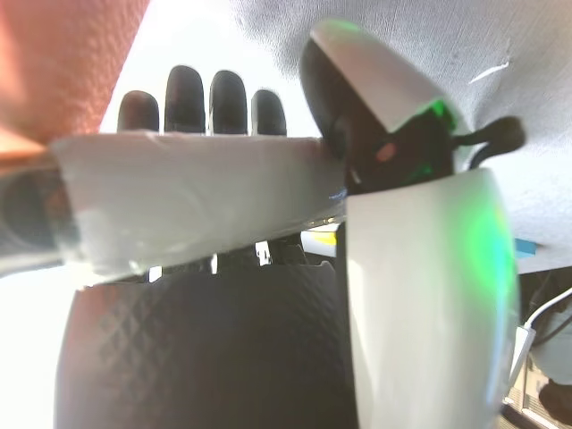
How far are point <481, 39> and point <392, 38> from each other?
1. 0.009 metres
2. 0.035 metres
3. 0.018 metres
4. 0.005 metres
2
What's the spatial distance between point <489, 29> and point <442, 54>?
1. 0.019 metres
2. 0.031 metres
1
Point <504, 195> — depth?
1. 0.380 metres
2. 0.147 metres
3. 0.091 metres
4. 0.236 metres
4
Where along the depth axis is point <442, 54>, counting from the camera?
1. 0.121 metres
2. 0.205 metres
1
